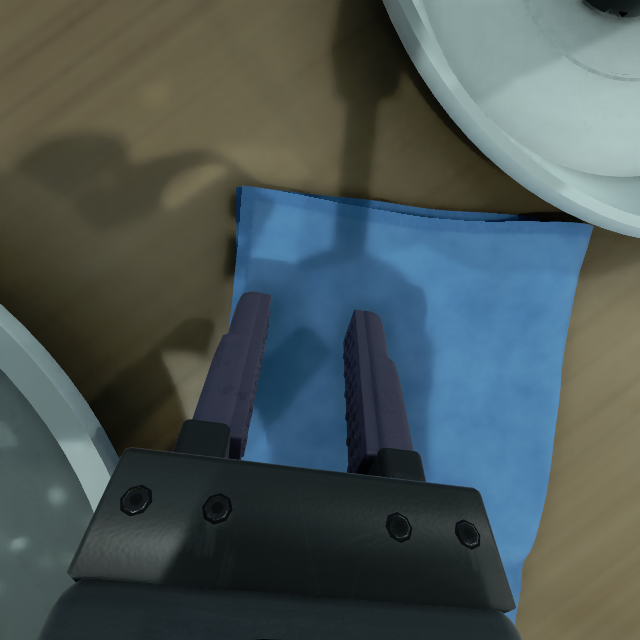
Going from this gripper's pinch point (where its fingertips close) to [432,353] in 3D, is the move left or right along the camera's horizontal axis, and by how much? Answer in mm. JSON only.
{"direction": "right", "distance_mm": 52}

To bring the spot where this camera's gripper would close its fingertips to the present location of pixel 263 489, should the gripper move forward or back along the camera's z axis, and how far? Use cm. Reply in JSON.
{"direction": "back", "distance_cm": 6.7}

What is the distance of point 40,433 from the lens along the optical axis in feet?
0.471

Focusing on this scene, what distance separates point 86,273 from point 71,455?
0.070m

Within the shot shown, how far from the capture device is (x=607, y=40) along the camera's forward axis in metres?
0.149

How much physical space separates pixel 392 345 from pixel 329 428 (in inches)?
1.74

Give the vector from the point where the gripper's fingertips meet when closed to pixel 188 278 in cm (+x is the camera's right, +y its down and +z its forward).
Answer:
(-4.9, -1.6, 1.5)

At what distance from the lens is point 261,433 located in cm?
14.9

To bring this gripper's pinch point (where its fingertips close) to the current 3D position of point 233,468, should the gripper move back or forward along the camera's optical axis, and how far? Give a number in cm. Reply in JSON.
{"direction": "back", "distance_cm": 6.5}

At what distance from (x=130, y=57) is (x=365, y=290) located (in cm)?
12.5

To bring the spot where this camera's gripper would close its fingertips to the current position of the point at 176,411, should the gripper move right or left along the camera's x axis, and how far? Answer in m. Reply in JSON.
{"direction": "left", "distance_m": 0.056}

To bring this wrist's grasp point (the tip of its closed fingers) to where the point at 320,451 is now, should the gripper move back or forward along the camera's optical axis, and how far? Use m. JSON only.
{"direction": "forward", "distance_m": 0.023}

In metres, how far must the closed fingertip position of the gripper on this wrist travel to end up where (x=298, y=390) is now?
0.034

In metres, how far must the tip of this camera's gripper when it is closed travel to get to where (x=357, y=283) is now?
0.029

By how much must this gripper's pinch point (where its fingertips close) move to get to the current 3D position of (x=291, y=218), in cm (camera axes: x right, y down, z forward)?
(-0.7, -3.9, 1.0)

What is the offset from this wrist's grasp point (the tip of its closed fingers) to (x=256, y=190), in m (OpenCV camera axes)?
(-0.020, -0.049, 0.008)

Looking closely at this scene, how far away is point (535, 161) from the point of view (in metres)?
0.124

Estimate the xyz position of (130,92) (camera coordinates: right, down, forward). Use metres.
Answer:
(-0.072, -0.086, 0.137)

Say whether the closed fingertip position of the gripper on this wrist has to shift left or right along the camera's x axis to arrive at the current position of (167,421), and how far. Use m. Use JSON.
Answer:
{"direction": "left", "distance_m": 0.060}

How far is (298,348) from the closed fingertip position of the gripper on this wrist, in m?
0.020
